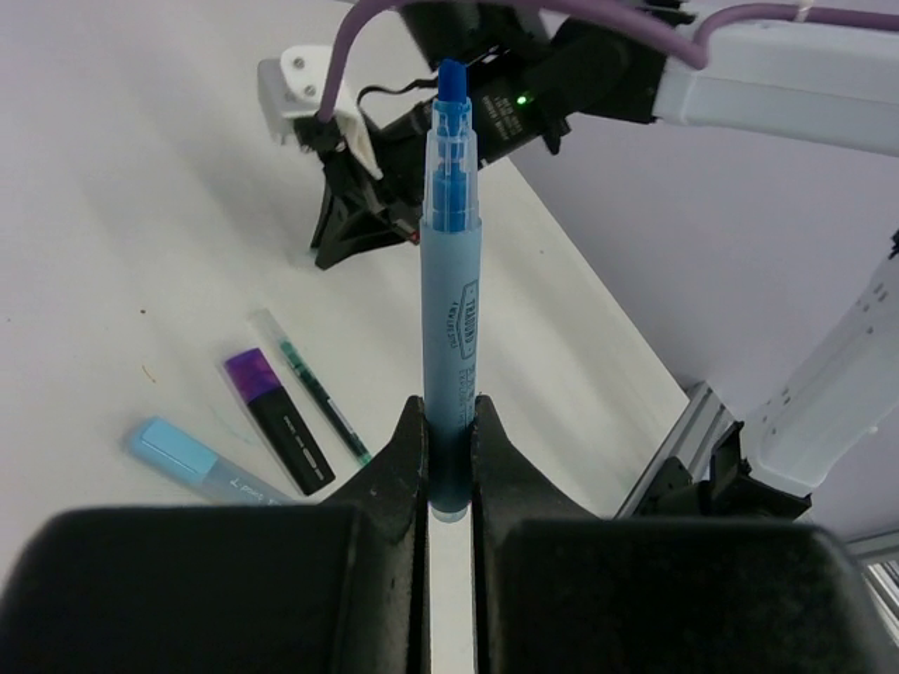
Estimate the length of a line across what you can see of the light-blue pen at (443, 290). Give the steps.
Actual size ≈ 1.0 cm
Edge pixels: (422, 290), (478, 290)
Apparent size = 478 − 422 = 56 px
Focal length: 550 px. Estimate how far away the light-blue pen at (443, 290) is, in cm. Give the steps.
Distance = focal length × actual size / apparent size = 550 × 1.0 / 56 = 9.8 cm
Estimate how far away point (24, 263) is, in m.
0.33
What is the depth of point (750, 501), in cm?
46.1
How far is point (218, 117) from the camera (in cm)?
48.3
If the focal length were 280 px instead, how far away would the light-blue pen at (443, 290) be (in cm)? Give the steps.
Distance = focal length × actual size / apparent size = 280 × 1.0 / 56 = 5.0 cm
